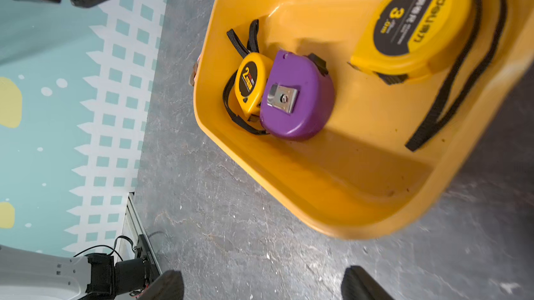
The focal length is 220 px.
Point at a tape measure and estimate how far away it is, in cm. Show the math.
Pixel: (413, 39)
Endpoints: (374, 12), (464, 44)
Span in pixels = √((464 − 374)² + (44 − 12)²) = 96 px
Actual span ≈ 5.5 cm
Distance = focal length × actual span ÷ span in pixels = 220 × 5.5 ÷ 96 = 12.6 cm
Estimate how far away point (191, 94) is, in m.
0.415
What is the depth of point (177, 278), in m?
0.093
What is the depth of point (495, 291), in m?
0.113
